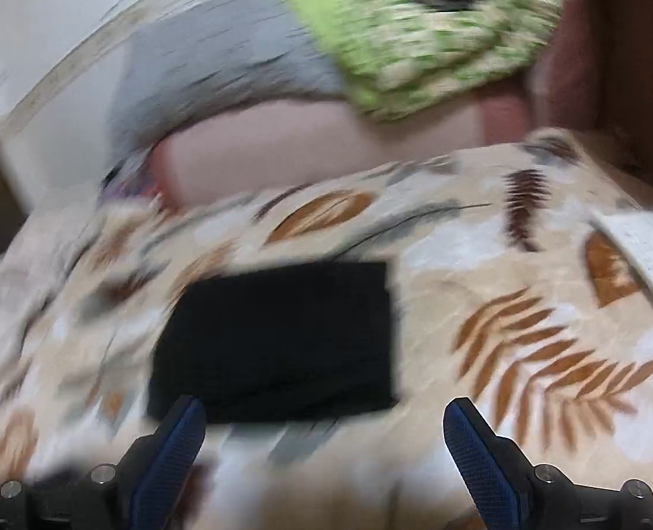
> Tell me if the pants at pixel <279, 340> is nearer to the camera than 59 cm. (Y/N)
Y
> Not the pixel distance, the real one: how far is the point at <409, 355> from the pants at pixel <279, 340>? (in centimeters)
9.7
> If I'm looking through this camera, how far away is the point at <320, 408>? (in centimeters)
22.2
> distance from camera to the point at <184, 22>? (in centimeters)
65.3
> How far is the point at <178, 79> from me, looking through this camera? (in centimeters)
61.4
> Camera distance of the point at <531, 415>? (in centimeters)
18.5
